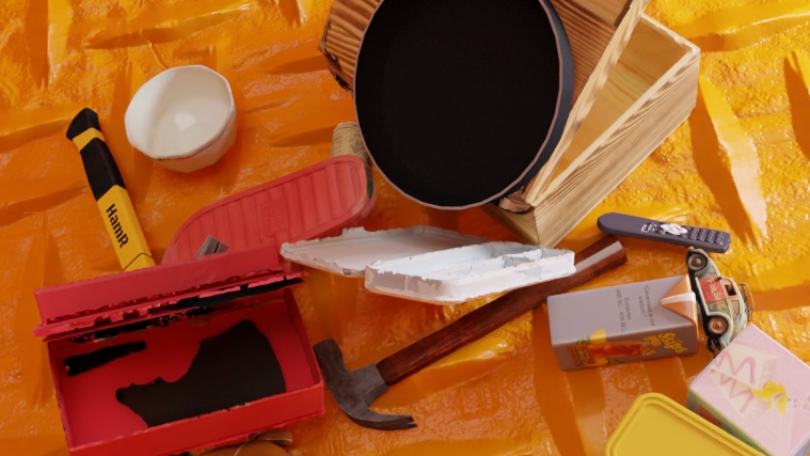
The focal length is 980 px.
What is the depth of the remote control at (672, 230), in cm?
90.9
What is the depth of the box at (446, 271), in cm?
84.0
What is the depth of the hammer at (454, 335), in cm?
90.1
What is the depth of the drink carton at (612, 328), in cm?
85.6
